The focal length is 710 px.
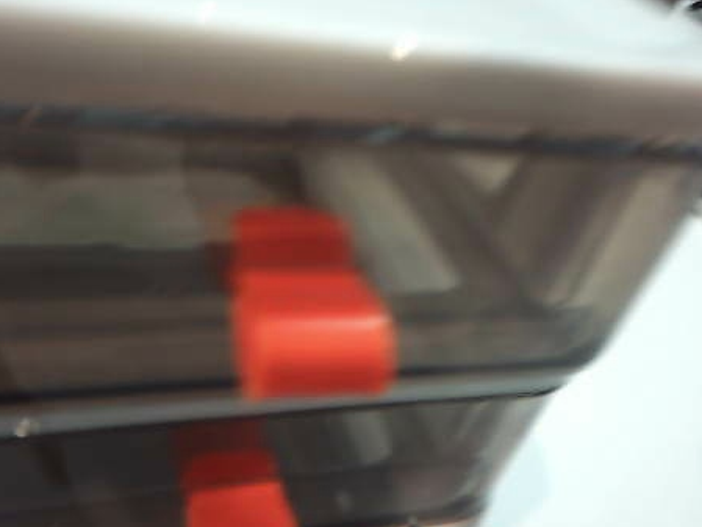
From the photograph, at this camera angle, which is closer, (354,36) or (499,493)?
(354,36)

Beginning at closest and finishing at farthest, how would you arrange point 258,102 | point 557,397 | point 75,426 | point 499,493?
point 258,102, point 75,426, point 499,493, point 557,397

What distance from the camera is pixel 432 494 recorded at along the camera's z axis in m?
0.15

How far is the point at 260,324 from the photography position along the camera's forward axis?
0.242 ft

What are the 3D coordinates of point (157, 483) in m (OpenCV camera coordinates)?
(-0.033, 0.037, 0.118)

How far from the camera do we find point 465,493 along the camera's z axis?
0.495ft

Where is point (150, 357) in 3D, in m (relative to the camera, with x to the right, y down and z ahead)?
(-0.029, 0.014, 0.101)

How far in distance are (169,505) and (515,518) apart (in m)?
0.14

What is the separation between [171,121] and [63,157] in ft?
0.04

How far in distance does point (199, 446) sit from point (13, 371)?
0.110 feet

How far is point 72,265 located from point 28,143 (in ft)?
0.06

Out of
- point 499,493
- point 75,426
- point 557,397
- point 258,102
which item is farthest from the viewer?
point 557,397

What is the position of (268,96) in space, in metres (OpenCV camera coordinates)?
(-0.009, -0.019, 0.080)

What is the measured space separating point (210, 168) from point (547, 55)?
4.6 centimetres

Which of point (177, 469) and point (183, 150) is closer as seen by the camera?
point (183, 150)

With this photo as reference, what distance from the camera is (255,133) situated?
0.08m

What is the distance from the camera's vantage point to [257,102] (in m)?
0.08

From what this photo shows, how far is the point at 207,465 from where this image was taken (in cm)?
11.7

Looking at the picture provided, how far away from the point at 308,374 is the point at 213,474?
5.2cm

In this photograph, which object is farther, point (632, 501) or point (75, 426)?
point (632, 501)

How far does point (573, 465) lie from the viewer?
0.822 ft

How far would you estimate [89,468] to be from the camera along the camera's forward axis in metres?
0.11

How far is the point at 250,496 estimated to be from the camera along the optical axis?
11.4 centimetres
